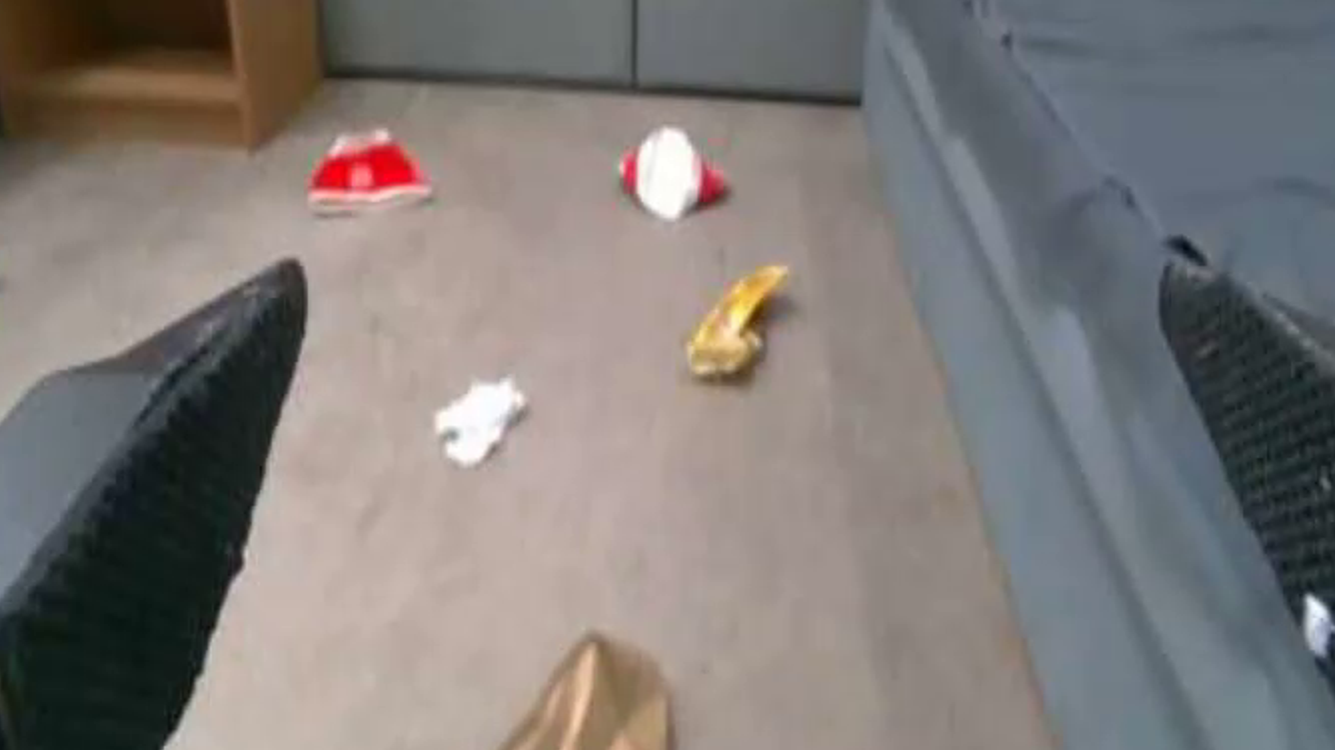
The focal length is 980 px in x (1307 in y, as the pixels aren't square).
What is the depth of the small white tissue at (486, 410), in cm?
88.0
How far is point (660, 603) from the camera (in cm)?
75.9
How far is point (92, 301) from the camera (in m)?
1.10
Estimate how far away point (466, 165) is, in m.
1.45
